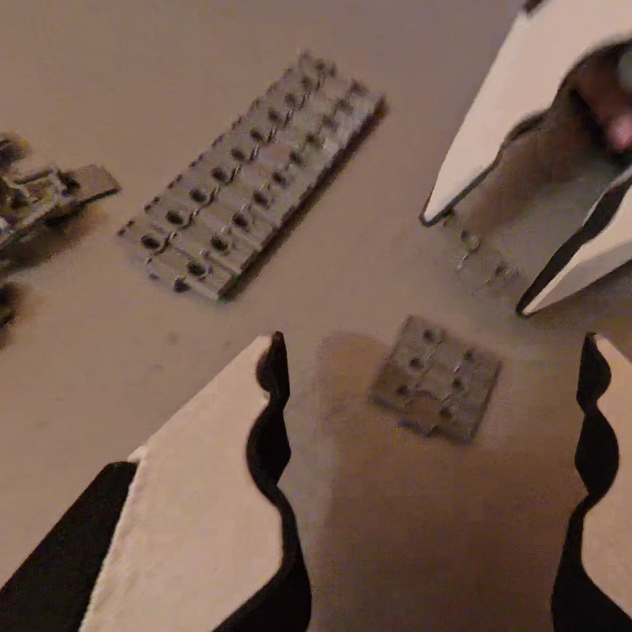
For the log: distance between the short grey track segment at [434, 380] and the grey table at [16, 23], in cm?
19.9
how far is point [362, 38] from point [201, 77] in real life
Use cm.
7.8
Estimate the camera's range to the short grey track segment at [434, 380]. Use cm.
17.9
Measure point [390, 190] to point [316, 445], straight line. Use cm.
11.1
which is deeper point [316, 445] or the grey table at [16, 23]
grey table at [16, 23]
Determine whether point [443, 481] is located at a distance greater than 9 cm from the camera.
Yes
